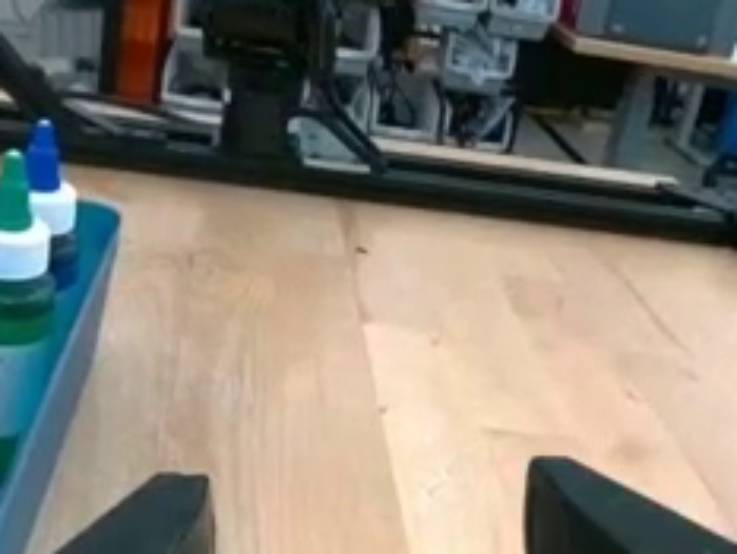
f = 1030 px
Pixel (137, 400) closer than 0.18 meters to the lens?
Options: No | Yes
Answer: No
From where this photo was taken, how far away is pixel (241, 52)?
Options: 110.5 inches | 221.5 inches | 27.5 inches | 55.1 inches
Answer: 27.5 inches
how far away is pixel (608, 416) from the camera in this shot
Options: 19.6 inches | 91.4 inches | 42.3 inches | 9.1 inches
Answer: 19.6 inches
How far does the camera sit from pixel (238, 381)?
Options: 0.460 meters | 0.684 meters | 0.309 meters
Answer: 0.460 meters
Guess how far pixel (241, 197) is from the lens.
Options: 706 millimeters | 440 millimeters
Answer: 706 millimeters
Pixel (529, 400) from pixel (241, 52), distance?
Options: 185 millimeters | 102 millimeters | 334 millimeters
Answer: 334 millimeters
